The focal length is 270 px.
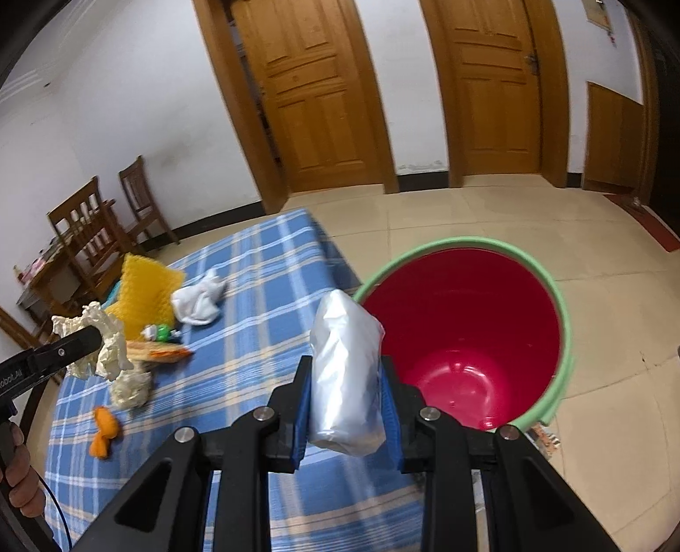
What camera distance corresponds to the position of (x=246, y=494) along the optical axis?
42 mm

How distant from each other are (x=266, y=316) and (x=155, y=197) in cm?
240.6

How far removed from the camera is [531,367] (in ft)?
0.863

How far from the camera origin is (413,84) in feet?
4.098

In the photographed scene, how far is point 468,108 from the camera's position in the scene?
1.442 meters

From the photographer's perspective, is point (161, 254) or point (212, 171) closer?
point (212, 171)

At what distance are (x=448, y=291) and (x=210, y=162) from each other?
198.4 centimetres

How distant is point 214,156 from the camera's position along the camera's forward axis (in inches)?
66.81

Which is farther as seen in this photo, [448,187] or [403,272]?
[448,187]

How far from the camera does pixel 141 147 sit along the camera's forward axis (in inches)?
63.21

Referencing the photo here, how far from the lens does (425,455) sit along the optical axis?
0.060 meters

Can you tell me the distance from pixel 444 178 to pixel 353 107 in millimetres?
792

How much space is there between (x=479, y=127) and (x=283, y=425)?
2099 mm

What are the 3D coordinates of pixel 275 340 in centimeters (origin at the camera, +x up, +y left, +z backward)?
(-5.9, 6.0, -24.1)

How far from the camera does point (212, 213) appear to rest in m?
2.029

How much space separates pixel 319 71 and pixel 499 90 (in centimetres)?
126.4

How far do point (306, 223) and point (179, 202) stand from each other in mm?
2109

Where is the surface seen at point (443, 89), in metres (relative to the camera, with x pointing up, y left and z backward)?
(1.137, -0.608, -1.240)

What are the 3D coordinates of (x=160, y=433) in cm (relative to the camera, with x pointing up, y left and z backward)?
(-14.6, 17.5, -18.1)

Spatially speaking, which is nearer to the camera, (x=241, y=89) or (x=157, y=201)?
(x=241, y=89)

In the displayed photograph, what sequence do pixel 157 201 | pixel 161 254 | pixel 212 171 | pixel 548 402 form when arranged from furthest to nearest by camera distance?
pixel 161 254, pixel 157 201, pixel 212 171, pixel 548 402

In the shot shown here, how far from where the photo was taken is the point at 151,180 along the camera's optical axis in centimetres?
180.8

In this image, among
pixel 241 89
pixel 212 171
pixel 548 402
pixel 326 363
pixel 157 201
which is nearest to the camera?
pixel 326 363
